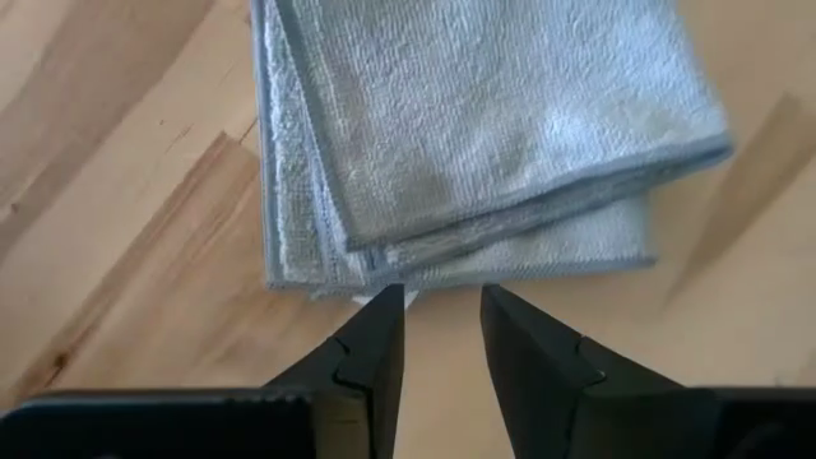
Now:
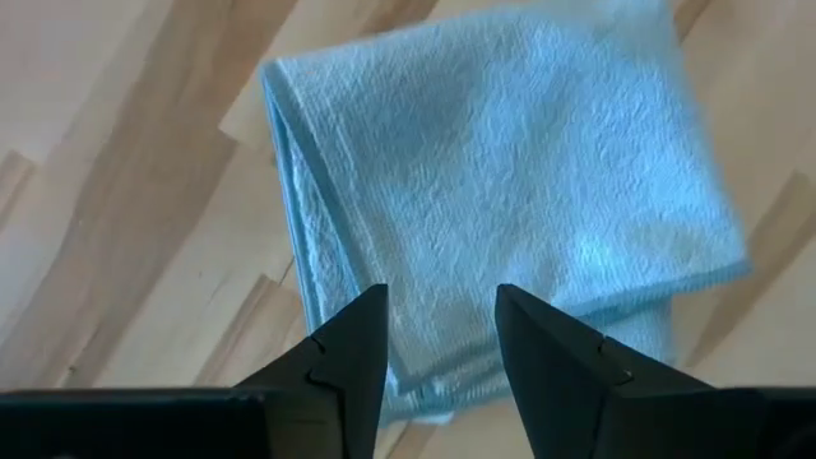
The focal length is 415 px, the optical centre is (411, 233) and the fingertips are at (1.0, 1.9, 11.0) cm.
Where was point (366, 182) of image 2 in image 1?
[333, 30]
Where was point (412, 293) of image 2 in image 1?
[371, 149]
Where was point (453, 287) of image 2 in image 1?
[415, 149]
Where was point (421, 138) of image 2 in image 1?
out of view
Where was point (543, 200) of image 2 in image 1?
[514, 71]
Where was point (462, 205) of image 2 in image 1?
[429, 65]
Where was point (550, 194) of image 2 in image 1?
[520, 65]
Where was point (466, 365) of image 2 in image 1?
[423, 239]
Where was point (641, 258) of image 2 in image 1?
[614, 131]
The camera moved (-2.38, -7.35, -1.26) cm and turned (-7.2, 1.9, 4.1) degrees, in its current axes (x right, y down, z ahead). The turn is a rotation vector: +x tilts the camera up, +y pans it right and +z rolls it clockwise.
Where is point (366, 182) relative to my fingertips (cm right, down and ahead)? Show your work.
Same point in image 1: (333, 30)
Lens distortion: small
Corrected for the turn = (333, 30) rotated by (7.2, -1.9, -4.1) degrees = (295, -34)
Parallax in y = -34 − 182 = -216 px
Pixels from centre = -34 − 233 = -267 px
Depth = (focal length × move down − pixels from centre × move ahead) ÷ parallax = (415 × (-7.35) − (-267) × (-1.26)) ÷ (-216) = (-3050.25 − 336.42) ÷ (-216) = -3386.67 ÷ (-216) = 15.7 cm
Right of the camera = (x − centre x) × depth ÷ focal length = (366 − 411) × 15.7 ÷ 415 = -1.7 cm
Down from the camera = (y − centre y) × depth ÷ focal length = (182 − 233) × 15.7 ÷ 415 = -1.9 cm
From the fingertips = (right, down, depth) − fingertips = (-1.7, -1.9, 15.7) − (1.0, 1.9, 11.0) = (-2.7, -3.8, 4.7) cm
Would closing now pinch that exact spot? no
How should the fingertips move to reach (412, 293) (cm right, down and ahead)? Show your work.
Same point in image 1: (371, 149)
Lens distortion: small
Corrected for the turn = (371, 149) rotated by (7.2, -1.9, -4.1) degrees = (347, 96)
Parallax in y = 96 − 293 = -197 px
Pixels from centre = 96 − 233 = -137 px
Depth = (focal length × move down − pixels from centre × move ahead) ÷ parallax = (415 × (-7.35) − (-137) × (-1.26)) ÷ (-197) = (-3050.25 − 172.62) ÷ (-197) = -3222.87 ÷ (-197) = 16.4 cm
Right of the camera = (x − centre x) × depth ÷ focal length = (412 − 411) × 16.4 ÷ 415 = 0.0 cm
Down from the camera = (y − centre y) × depth ÷ focal length = (293 − 233) × 16.4 ÷ 415 = 2.4 cm
From the fingertips = (right, down, depth) − fingertips = (0.0, 2.4, 16.4) − (1.0, 1.9, 11.0) = (-1.0, 0.5, 5.4) cm
Would closing now pinch that exact spot? no
